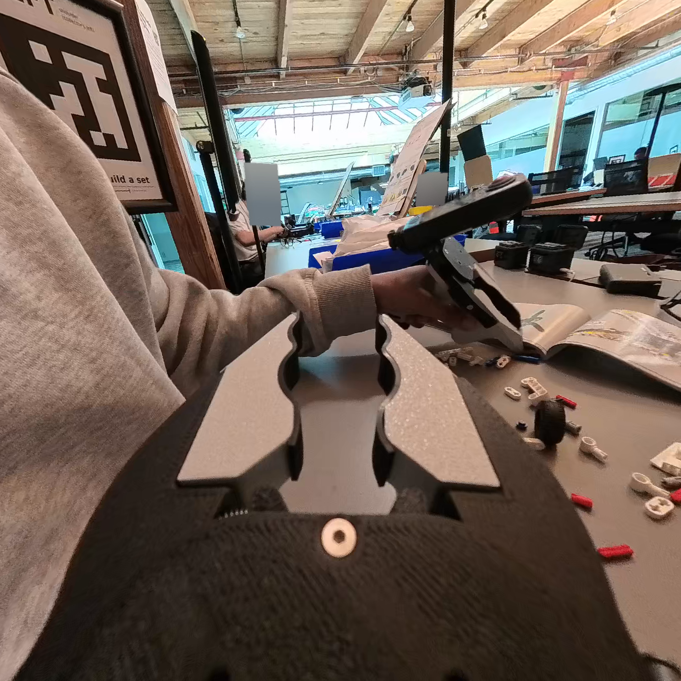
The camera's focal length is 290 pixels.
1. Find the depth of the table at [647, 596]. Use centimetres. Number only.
13.0
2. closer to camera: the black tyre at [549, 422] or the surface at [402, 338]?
surface at [402, 338]
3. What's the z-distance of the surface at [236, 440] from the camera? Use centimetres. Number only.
7.1
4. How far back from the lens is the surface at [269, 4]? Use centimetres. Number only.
369.1
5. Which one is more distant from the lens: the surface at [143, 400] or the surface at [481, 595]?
surface at [143, 400]
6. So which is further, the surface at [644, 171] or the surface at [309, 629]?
surface at [644, 171]
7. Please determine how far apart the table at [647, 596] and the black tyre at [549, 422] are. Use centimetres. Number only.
9.3
